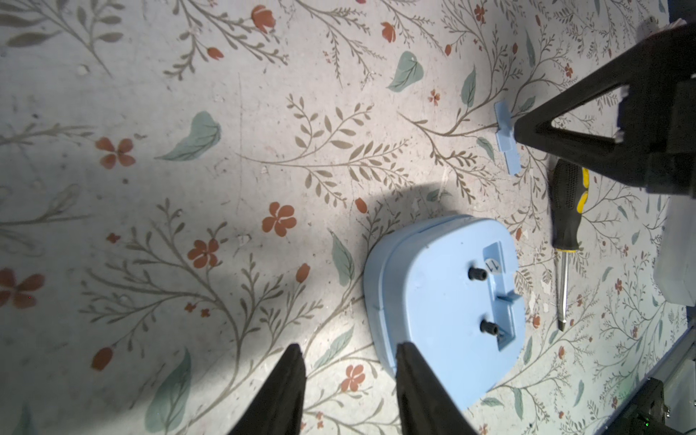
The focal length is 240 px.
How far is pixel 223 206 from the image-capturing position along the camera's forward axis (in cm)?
11.2

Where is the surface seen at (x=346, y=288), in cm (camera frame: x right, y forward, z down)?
(-0.1, 13.9, 3.8)

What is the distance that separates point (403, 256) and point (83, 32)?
0.15m

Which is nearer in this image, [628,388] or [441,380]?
[441,380]

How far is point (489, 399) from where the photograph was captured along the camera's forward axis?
0.629ft

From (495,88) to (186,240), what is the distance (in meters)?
0.24

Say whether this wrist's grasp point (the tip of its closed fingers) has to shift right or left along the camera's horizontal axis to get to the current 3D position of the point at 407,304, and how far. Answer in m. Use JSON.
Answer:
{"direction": "right", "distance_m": 0.027}

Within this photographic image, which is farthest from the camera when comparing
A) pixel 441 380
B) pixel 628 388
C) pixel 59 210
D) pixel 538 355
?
pixel 628 388

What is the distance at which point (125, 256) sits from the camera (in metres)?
0.10

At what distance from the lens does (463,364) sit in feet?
0.41

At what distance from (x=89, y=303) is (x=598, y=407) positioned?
45.1cm

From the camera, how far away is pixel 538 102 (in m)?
0.22

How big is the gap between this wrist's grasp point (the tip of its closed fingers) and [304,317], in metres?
0.04

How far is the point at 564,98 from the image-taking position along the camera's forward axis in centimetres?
15.2

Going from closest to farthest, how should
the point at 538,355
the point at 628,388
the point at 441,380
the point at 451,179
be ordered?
the point at 441,380 < the point at 451,179 < the point at 538,355 < the point at 628,388

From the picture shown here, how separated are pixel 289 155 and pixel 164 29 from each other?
0.07 metres

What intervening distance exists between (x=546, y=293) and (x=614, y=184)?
183 millimetres

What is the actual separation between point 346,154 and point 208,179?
0.07 meters

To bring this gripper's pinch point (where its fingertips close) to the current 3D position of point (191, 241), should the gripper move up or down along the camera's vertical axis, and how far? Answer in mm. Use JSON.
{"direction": "up", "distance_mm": 41}

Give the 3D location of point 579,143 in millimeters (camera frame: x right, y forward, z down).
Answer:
(141, 147, -42)

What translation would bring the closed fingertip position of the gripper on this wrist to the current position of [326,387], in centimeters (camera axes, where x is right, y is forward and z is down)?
(-1.1, 3.8, 3.6)

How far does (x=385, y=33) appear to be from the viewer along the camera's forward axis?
15.1 cm

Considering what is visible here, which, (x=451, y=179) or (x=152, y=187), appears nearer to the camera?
(x=152, y=187)

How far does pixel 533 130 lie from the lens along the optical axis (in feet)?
0.55

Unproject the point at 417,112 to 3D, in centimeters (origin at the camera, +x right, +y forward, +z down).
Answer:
(4.7, 16.2, -6.5)

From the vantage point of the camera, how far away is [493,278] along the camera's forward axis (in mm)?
139

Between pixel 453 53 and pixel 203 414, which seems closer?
pixel 203 414
